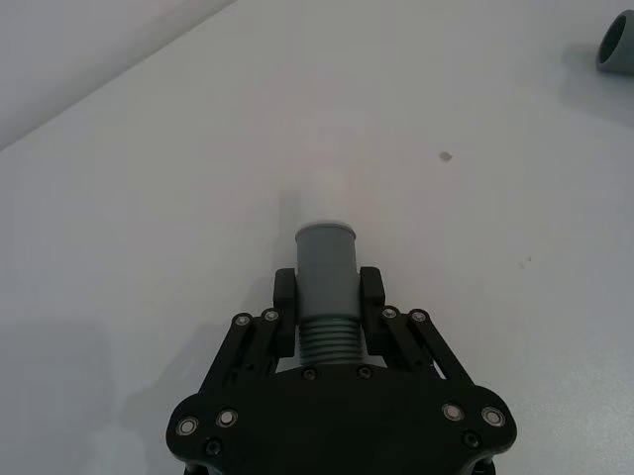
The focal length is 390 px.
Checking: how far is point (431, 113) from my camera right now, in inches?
About 8.4 in.
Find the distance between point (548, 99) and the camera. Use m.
Roughly 0.215 m.
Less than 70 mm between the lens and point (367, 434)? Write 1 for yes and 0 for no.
0
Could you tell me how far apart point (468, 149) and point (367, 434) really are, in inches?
About 6.3 in, straight-line.
